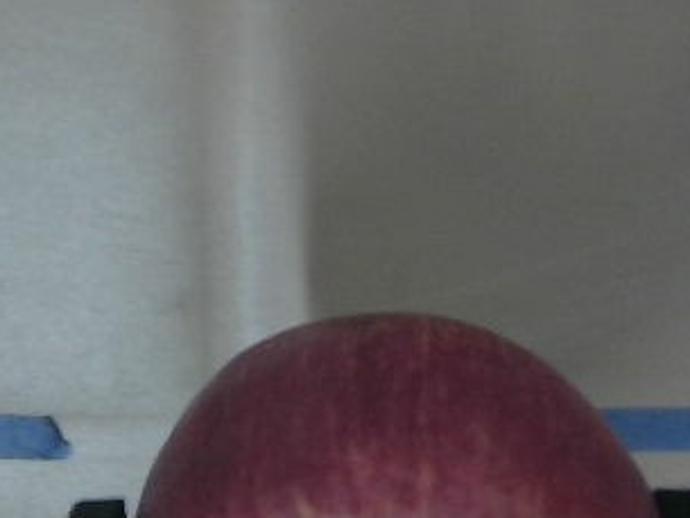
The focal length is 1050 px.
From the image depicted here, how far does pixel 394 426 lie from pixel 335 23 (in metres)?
0.09

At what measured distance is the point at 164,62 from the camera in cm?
20.0

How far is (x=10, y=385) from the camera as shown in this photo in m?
0.22

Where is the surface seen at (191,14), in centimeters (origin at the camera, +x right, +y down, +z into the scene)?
(-2.9, -4.7, 19.7)

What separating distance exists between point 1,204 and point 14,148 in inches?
0.48

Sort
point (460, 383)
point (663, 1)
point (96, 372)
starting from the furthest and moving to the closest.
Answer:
point (96, 372), point (663, 1), point (460, 383)

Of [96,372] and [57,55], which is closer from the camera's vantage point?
[57,55]

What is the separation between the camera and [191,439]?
153 mm

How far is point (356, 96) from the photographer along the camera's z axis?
0.662ft

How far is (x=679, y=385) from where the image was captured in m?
0.22

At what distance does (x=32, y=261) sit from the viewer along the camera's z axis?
213mm

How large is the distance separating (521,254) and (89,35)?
95 mm

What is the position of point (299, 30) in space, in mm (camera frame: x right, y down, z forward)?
(-9, -44, 198)

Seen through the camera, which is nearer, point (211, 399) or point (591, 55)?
point (211, 399)

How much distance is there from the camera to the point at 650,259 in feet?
0.70

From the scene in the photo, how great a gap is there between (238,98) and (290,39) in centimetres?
1.5

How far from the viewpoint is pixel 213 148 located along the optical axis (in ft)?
0.67

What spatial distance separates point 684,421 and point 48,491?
13.4 centimetres

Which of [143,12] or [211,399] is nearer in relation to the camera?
[211,399]

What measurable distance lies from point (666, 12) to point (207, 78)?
0.09 m

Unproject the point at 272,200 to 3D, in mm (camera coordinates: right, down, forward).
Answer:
(-14, -12, 209)

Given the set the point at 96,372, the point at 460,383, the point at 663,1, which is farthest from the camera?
the point at 96,372

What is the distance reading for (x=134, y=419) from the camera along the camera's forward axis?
0.22 m
